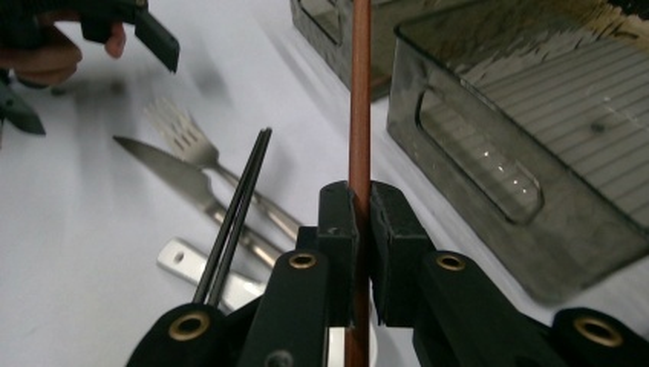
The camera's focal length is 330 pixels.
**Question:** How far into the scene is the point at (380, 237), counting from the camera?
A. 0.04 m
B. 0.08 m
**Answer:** B. 0.08 m

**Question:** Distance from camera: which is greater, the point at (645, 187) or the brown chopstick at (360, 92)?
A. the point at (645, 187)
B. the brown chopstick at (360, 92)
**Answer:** A. the point at (645, 187)

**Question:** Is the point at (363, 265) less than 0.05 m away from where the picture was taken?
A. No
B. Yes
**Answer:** A. No

